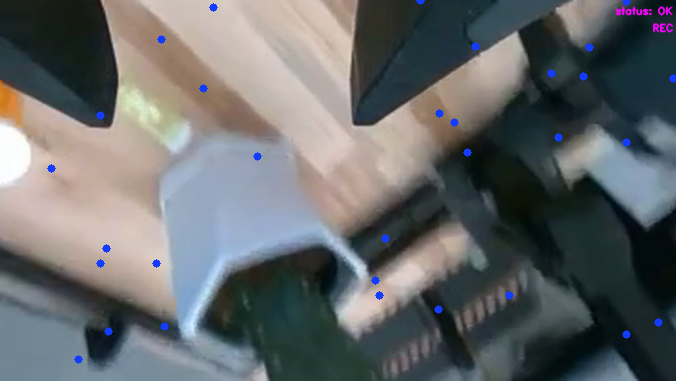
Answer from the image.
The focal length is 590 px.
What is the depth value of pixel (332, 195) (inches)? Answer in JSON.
{"estimate_in": 23.8}

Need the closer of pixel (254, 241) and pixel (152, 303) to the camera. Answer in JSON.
{"estimate": "pixel (254, 241)"}

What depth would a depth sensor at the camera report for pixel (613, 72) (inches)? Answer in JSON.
{"estimate_in": 12.7}

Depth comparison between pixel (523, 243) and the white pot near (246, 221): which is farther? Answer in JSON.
{"estimate": "pixel (523, 243)"}

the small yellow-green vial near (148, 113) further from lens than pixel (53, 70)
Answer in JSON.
{"estimate": true}

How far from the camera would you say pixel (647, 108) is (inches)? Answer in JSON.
{"estimate_in": 11.9}

